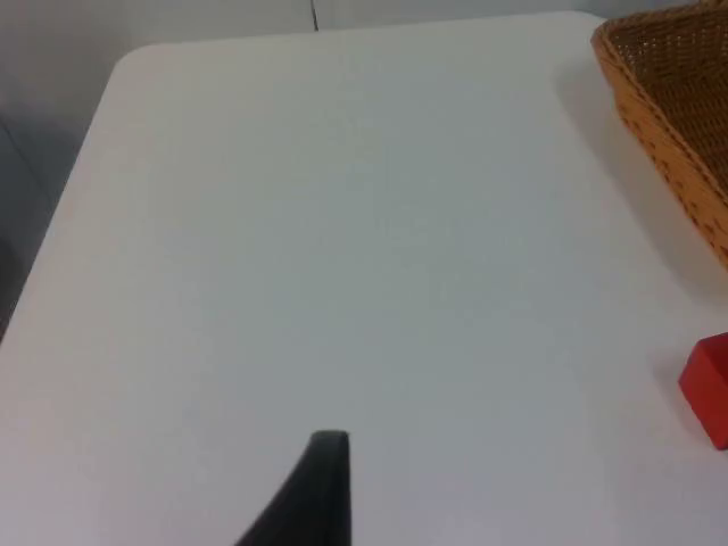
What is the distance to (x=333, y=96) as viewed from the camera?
2.196 feet

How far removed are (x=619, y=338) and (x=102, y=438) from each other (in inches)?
13.48

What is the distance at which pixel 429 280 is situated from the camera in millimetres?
512

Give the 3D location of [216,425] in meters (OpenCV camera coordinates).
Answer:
(-0.097, 0.090, 0.448)

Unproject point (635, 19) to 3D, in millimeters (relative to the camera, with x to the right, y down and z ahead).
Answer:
(225, -224, 593)

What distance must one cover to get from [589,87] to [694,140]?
11.6 cm

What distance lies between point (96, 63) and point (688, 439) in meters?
0.682

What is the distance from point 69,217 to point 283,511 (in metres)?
0.561

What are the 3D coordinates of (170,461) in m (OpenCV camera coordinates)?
(-0.123, 0.109, 0.435)

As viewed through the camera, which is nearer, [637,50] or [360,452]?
[360,452]

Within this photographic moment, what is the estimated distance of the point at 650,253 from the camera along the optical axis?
511 mm

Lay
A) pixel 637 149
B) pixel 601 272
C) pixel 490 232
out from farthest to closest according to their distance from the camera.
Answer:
pixel 637 149 > pixel 490 232 > pixel 601 272

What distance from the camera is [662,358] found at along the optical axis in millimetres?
454

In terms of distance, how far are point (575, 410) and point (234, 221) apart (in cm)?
30.2

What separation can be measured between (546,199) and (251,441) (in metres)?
0.296

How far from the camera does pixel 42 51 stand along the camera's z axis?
0.751m

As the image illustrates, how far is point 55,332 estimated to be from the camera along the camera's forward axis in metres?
0.509

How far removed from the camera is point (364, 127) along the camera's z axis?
2.078ft

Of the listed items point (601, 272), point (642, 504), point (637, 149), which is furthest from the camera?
point (637, 149)

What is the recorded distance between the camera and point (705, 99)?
600 millimetres

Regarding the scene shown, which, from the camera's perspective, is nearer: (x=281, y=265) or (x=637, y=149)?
(x=281, y=265)

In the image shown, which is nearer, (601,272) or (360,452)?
(360,452)

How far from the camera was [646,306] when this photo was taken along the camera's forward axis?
1.578 ft
